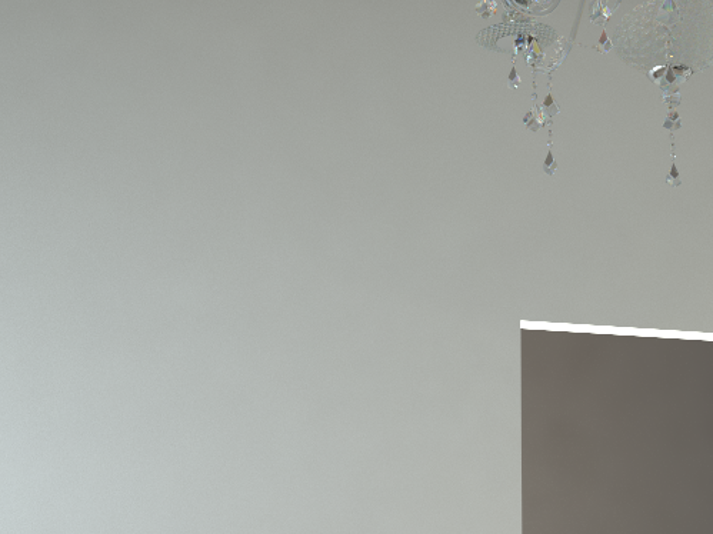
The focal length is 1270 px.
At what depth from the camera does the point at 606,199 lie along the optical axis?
12.7ft

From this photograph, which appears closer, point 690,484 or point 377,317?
point 377,317

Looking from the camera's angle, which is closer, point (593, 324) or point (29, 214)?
point (29, 214)

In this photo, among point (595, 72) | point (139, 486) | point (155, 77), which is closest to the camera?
point (139, 486)

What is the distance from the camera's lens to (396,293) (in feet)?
11.9

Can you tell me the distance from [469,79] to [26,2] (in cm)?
129

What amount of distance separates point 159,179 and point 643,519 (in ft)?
9.70

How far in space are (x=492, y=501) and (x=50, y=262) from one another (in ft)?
4.58

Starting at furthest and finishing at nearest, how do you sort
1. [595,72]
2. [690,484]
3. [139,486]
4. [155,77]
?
[690,484] → [595,72] → [155,77] → [139,486]

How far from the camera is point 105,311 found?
3.40 metres

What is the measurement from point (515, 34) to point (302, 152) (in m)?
1.76

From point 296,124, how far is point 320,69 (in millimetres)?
187

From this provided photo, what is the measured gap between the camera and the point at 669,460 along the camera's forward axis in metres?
5.54

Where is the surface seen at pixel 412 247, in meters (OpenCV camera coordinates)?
(0.16, -0.05, 3.67)

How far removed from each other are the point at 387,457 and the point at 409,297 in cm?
46

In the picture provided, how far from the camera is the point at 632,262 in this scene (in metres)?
3.86

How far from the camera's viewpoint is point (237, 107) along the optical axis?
362 cm

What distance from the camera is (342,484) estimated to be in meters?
3.47

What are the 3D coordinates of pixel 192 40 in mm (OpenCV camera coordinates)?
(-464, -636, 3626)

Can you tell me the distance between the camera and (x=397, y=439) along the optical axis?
3.54 m

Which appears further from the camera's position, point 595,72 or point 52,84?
point 595,72

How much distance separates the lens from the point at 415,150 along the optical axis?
374cm

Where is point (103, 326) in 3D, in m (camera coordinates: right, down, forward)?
(-0.68, 0.16, 3.39)
